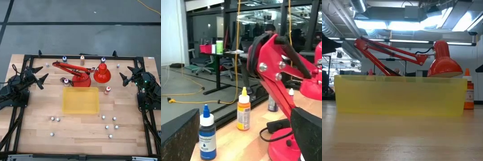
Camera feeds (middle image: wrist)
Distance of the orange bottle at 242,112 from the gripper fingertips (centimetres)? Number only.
32.0
